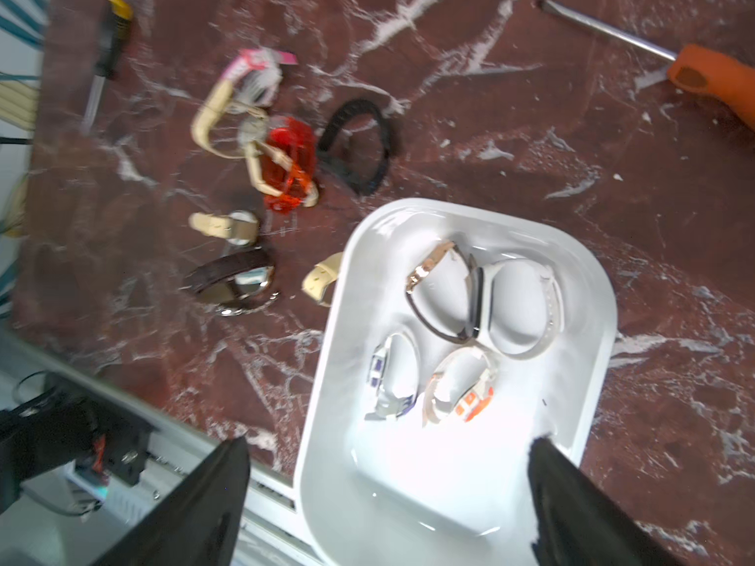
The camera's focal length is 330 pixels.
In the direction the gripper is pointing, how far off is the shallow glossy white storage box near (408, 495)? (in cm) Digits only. 10.5
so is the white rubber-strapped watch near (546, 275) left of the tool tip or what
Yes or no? no
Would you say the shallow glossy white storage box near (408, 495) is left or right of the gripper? right
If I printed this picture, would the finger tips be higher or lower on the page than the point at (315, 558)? higher
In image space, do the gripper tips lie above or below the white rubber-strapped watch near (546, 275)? below
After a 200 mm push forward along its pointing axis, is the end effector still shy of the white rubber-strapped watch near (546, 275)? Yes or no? no
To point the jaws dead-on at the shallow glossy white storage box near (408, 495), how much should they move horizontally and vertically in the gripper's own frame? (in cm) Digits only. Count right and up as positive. (2.1, -19.5)
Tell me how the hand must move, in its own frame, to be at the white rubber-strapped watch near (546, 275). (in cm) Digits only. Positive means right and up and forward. (11.3, -2.2, 14.4)
